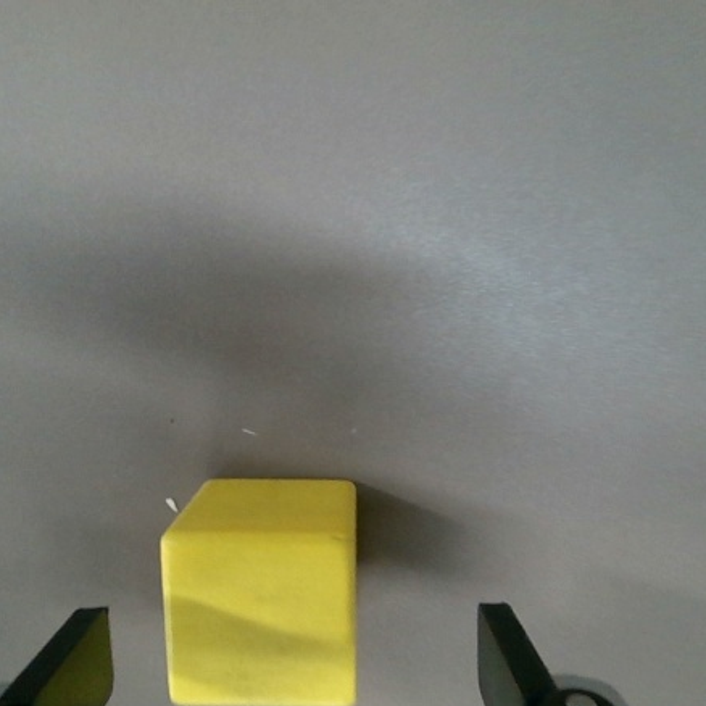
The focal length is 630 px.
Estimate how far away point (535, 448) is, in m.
0.194
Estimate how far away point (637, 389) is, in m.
0.190
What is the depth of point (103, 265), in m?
0.190
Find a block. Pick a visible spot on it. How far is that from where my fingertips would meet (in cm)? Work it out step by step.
Where the fingertips would meet: at (295, 616), depth ≈ 16.4 cm
Block: at (258, 555), depth ≈ 15.3 cm
Ahead = object depth - fingertip depth = 15.3 - 16.4 = -1.1 cm
Right of the fingertips ≈ -0.8 cm
Down from the fingertips ≈ -1.9 cm
Total distance = sqrt(ahead^2 + right^2 + down^2) = sqrt((-1.1)^2 + (-0.8)^2 + (-1.9)^2) = 2.3 cm
